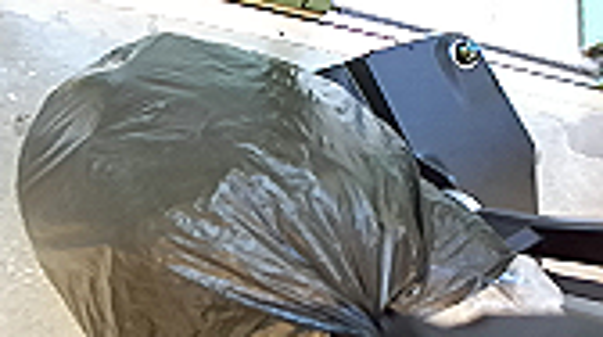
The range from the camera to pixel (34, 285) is 23.1 inches.
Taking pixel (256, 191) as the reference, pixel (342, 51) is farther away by 26.6 inches.
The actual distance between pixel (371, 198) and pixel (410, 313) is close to 1.9 inches.
